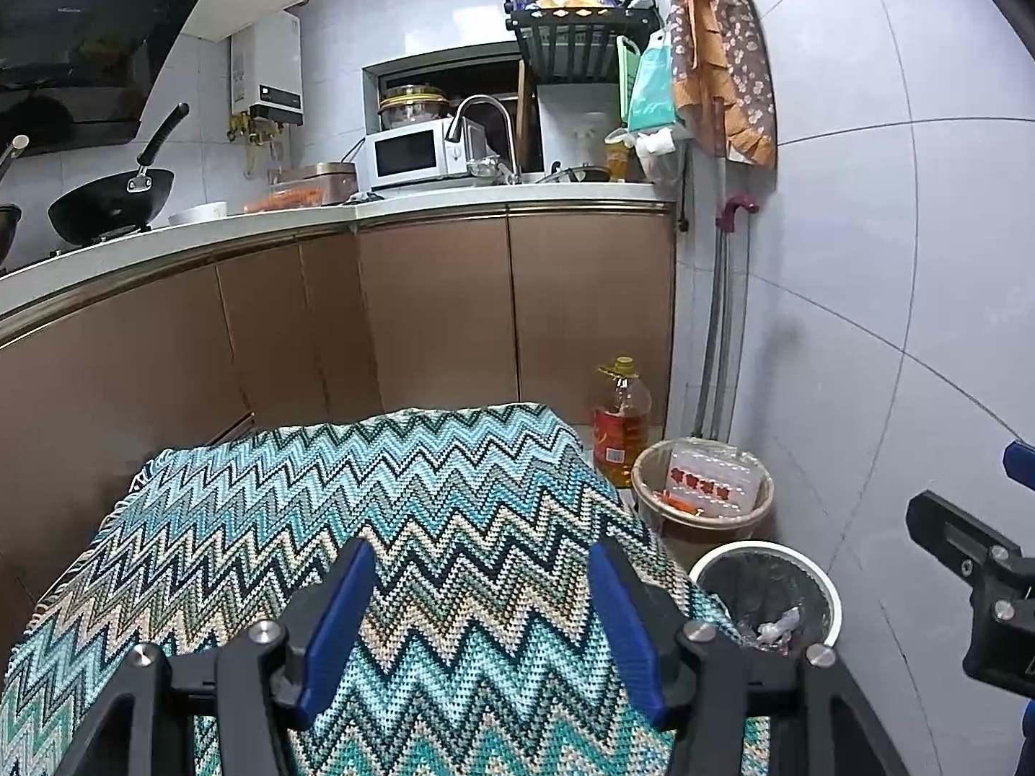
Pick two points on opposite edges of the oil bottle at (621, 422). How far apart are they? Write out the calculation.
Real size: about 14.7 cm
Endpoints: (593, 419), (647, 425)
Size in pixels = sqrt((647 - 593)^2 + (425 - 419)^2) = 54 px
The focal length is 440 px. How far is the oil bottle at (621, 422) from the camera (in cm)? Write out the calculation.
Distance = focal length * real size / size in pixels = 440 * 14.7 / 54 = 119.8 cm
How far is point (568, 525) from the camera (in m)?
0.378
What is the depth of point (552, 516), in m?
0.389
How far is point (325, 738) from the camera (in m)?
0.207
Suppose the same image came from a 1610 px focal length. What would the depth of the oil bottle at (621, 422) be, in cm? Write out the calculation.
Distance = focal length * real size / size in pixels = 1610 * 14.7 / 54 = 438.3 cm
